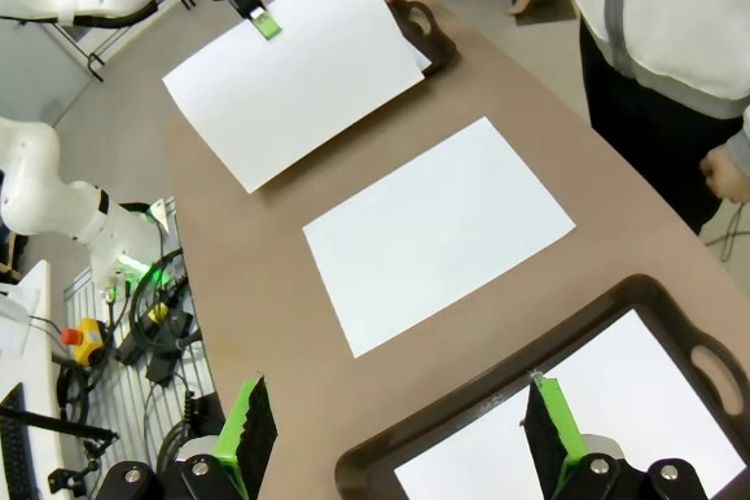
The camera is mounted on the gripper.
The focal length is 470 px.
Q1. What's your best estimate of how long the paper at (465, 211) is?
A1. 294 millimeters

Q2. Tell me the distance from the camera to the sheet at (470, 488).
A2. 418 millimeters

